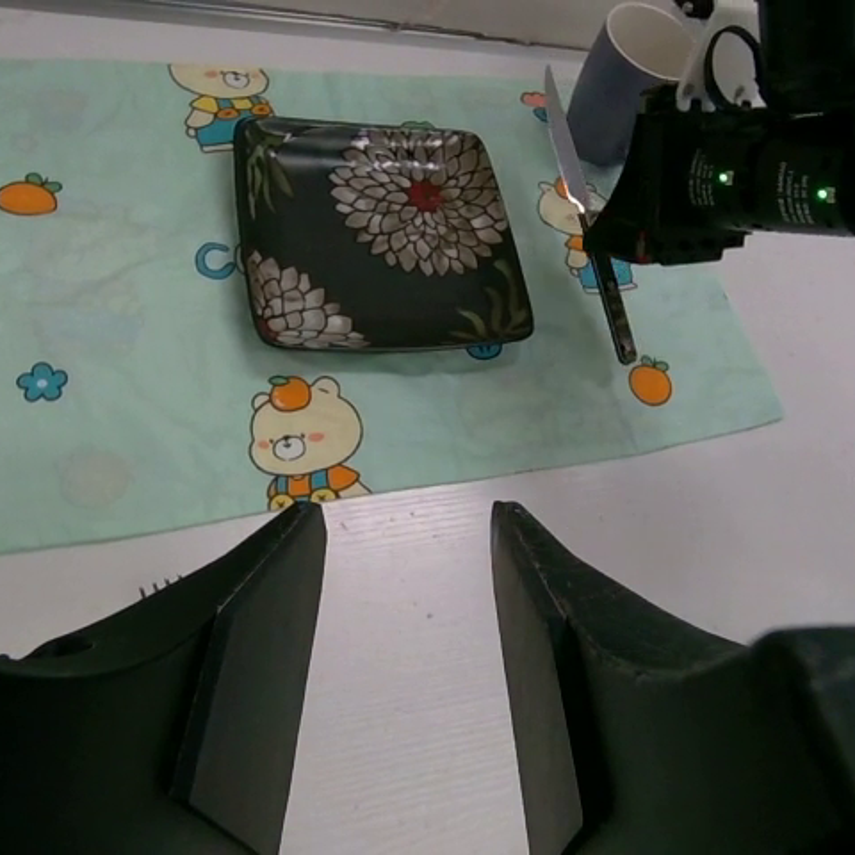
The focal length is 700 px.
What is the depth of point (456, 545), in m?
0.431
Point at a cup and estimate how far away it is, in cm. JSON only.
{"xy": [645, 43], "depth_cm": 54.9}
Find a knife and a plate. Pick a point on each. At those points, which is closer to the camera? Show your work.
Knife: at (574, 179), depth ≈ 57.8 cm
Plate: at (376, 236), depth ≈ 49.9 cm
Depths: 49.9 < 57.8
Answer: plate
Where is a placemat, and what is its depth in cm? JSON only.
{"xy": [123, 405], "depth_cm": 41.1}
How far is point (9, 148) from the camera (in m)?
0.459
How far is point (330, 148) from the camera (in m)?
0.506
